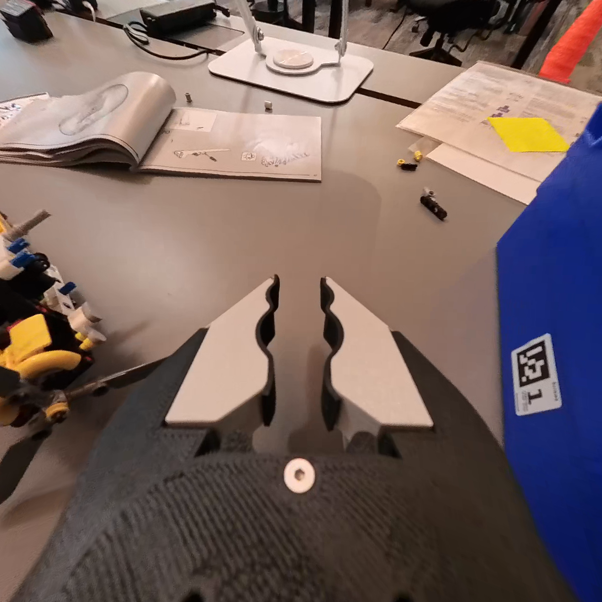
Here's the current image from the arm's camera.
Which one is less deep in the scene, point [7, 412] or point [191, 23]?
Point [7, 412]
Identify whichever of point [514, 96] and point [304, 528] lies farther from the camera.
Point [514, 96]
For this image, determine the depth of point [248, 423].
7.0 centimeters
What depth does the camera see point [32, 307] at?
12.5 centimeters
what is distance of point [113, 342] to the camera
17.3 centimeters
